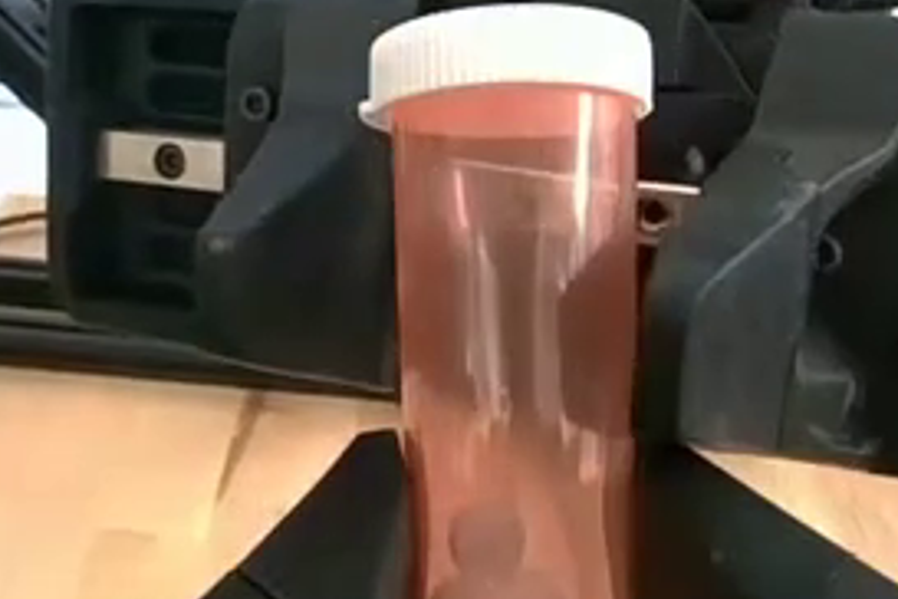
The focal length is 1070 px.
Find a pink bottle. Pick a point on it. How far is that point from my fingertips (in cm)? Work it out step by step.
Where the fingertips would meet: at (519, 478), depth ≈ 10.9 cm
Pink bottle: at (518, 373), depth ≈ 9.2 cm
Ahead = object depth - fingertip depth = 9.2 - 10.9 = -1.7 cm
Right of the fingertips ≈ -0.2 cm
Down from the fingertips ≈ -1.2 cm
Straight-line distance = sqrt(ahead^2 + right^2 + down^2) = sqrt((-1.7)^2 + (-0.2)^2 + (-1.2)^2) = 2.1 cm
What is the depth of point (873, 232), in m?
0.143
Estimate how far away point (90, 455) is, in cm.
48.0
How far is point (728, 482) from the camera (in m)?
0.089
